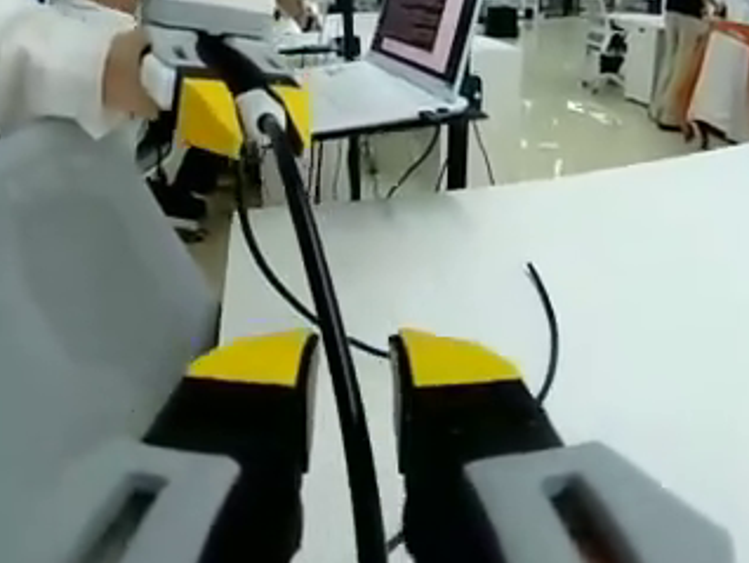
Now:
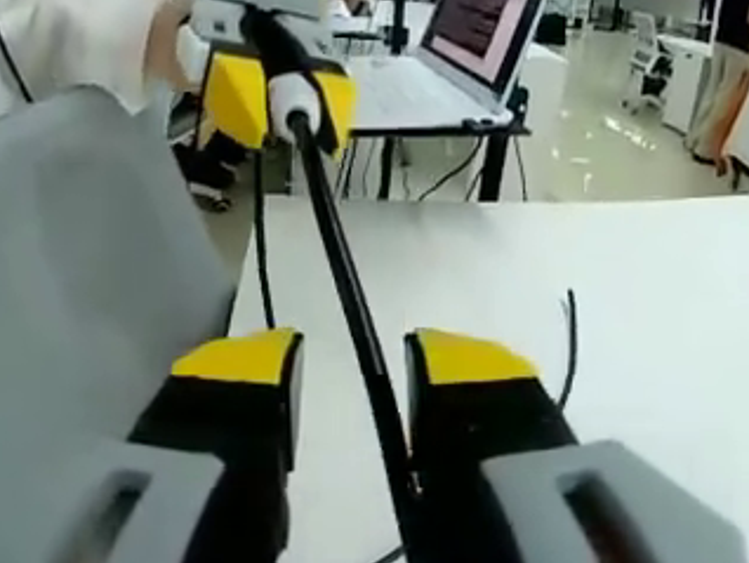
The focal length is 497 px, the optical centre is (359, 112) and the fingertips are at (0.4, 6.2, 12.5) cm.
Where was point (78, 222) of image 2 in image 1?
[60, 247]
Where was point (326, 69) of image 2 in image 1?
[280, 82]
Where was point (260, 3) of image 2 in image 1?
[210, 29]
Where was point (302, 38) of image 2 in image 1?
[253, 57]
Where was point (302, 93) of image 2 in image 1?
[266, 103]
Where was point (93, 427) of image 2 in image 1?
[93, 438]
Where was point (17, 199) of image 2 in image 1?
out of view
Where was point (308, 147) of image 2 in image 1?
[280, 144]
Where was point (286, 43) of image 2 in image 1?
[240, 63]
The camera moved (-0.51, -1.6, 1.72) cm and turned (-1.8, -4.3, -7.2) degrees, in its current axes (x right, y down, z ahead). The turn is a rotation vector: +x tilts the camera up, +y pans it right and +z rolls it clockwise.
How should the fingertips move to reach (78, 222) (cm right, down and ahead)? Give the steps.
Match in image 1: (60, 247)
Lens distortion: significant, but it mostly cancels in the depth
Corrected for the turn = (60, 247) rotated by (1.8, 4.3, 7.2) degrees = (98, 191)
Shift in y = 191 - 222 = -31 px
Pixels from centre = 191 - 112 = 79 px
Depth = (focal length · move down - pixels from centre · move ahead) / shift = (497 · (-1.6) - 79 · 1.72) / (-31) = (-795.2 - 135.88) / (-31) = -931.08 / (-31) = 30.0 cm
Right of the camera ≈ -19.5 cm
Down from the camera ≈ 7.6 cm
From the fingertips = (right, down, depth) - fingertips = (-19.5, 7.6, 30.0) - (0.4, 6.2, 12.5) = (-19.9, 1.4, 17.5) cm
Would the fingertips close on that exact spot? no
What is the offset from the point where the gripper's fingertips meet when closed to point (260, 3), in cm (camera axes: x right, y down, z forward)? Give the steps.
Match in image 1: (210, 29)
Lens distortion: too large to triangulate
Depth ≈ 26.5 cm
Right of the camera ≈ -5.4 cm
Down from the camera ≈ -6.0 cm
From the fingertips = (right, down, depth) - fingertips = (-5.4, -6.0, 26.5) - (0.4, 6.2, 12.5) = (-5.8, -12.2, 14.0) cm
Would the fingertips close on that exact spot? no
